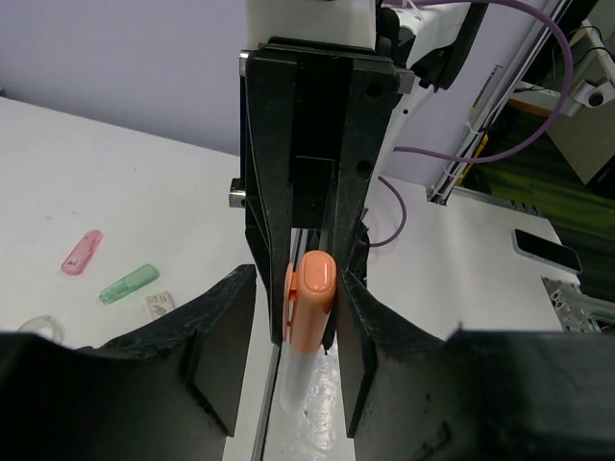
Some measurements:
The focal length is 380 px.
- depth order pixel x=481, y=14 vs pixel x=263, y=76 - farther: pixel x=481, y=14
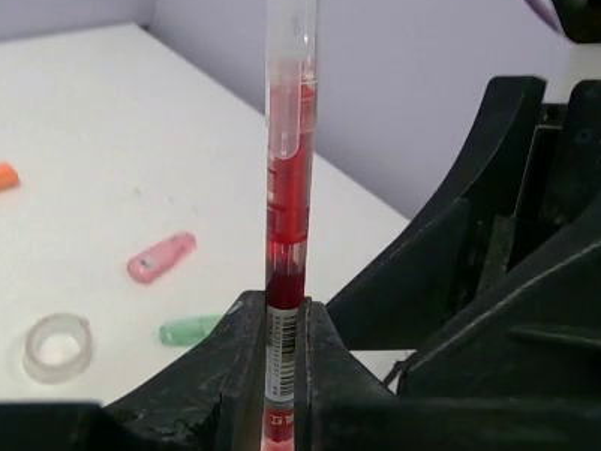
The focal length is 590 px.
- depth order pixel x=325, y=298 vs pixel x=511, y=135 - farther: pixel x=325, y=298
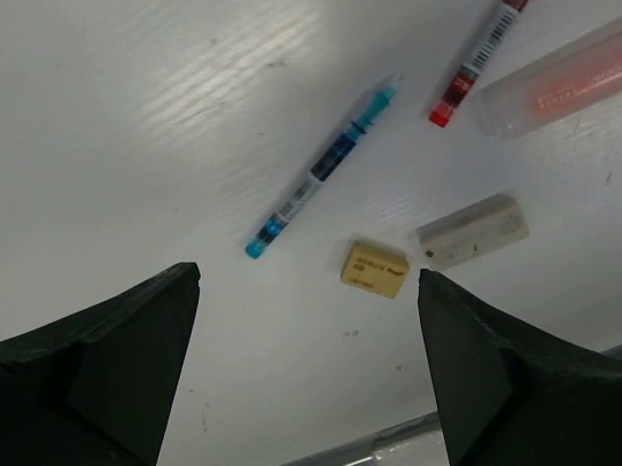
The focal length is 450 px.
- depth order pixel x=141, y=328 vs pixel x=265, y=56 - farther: pixel x=265, y=56
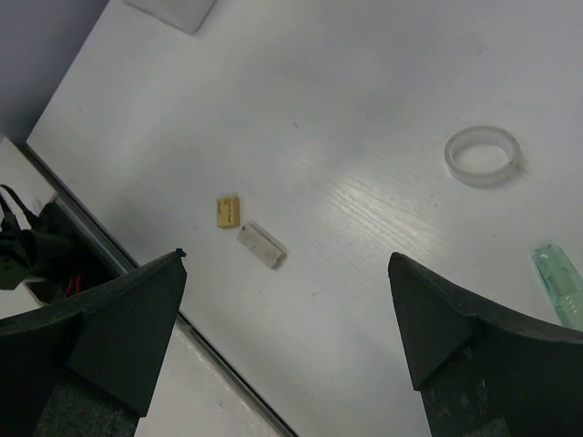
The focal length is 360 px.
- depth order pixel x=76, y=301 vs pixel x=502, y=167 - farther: pixel x=502, y=167
